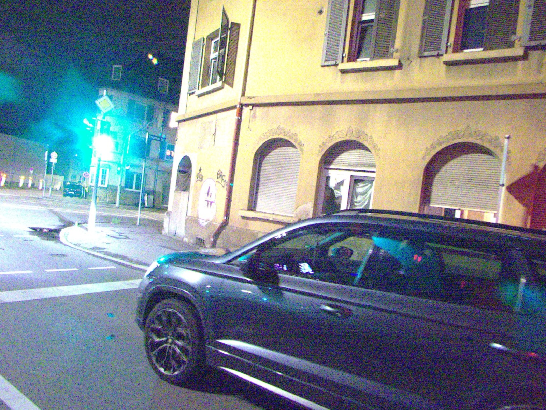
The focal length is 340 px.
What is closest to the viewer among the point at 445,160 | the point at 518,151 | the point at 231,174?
the point at 518,151

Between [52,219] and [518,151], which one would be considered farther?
[52,219]

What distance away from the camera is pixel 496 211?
6.05 metres

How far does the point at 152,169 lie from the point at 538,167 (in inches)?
1230

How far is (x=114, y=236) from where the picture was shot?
10.8 metres

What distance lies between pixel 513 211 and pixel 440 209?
5.32 ft

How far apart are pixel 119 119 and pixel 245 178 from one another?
26114 mm

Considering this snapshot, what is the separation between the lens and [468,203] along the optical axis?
629 centimetres

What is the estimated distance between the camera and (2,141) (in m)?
63.4

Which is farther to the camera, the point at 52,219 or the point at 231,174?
the point at 52,219

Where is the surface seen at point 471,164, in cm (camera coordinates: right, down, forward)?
(378, -75, 629)

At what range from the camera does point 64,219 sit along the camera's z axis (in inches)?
564

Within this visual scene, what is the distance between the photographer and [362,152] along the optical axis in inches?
290

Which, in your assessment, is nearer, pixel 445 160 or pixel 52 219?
pixel 445 160

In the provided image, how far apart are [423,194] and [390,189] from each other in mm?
657

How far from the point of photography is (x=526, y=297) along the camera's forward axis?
261 centimetres

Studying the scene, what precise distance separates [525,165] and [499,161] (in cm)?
42

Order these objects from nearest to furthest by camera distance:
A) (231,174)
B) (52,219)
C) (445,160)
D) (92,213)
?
(445,160)
(231,174)
(52,219)
(92,213)

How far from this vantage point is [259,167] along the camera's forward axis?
869cm

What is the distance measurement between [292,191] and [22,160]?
7808 cm

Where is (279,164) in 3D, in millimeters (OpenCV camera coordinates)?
(179, -964, 8427)

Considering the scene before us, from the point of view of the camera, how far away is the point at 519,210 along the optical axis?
569 cm

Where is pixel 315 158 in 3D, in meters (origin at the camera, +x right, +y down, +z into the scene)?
(0.97, -1.01, 7.66)
